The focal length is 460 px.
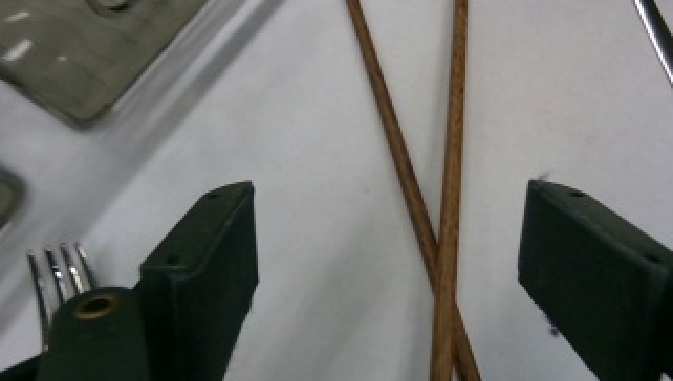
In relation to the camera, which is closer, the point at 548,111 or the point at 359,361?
the point at 359,361

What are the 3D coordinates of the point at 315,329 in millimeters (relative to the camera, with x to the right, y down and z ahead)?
(-7, 46, 151)

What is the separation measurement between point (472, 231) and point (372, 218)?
36mm

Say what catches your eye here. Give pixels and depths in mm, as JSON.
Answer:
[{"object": "chopsticks", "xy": [445, 189], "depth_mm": 162}]

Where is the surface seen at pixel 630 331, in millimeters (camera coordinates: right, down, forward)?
(44, 21, 67)

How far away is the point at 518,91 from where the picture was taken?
0.17 m

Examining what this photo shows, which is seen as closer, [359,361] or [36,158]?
[359,361]

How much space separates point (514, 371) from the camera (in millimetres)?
146

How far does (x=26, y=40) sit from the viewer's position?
0.13 m

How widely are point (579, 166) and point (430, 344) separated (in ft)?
0.28

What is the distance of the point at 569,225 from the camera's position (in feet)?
0.26

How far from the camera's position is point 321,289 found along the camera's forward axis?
155 mm

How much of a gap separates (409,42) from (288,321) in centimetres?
11.6

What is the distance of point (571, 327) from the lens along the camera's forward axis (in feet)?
0.27

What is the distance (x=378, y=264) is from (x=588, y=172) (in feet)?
0.28

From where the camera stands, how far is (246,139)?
17.1cm

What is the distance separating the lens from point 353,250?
0.16 meters

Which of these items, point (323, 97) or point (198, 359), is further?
point (323, 97)
